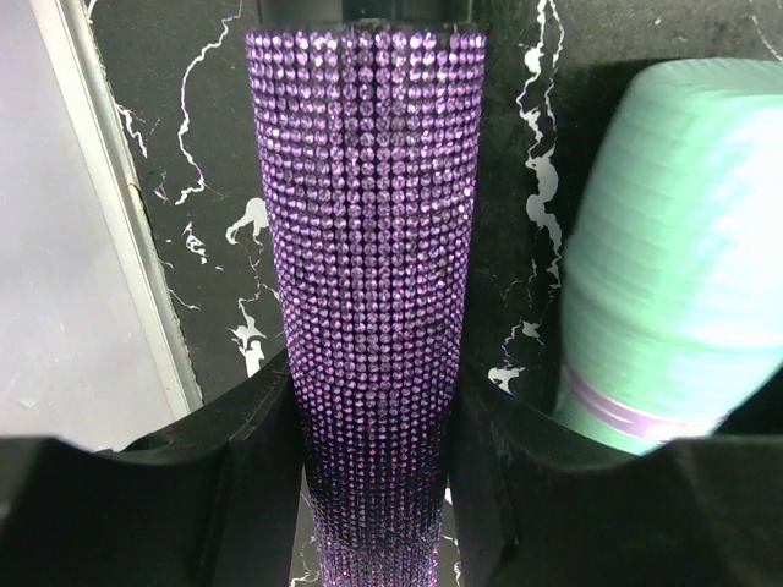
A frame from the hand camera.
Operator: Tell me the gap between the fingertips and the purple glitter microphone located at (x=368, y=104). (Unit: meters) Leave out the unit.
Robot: 0.093
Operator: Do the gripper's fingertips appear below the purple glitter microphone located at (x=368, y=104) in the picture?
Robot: yes
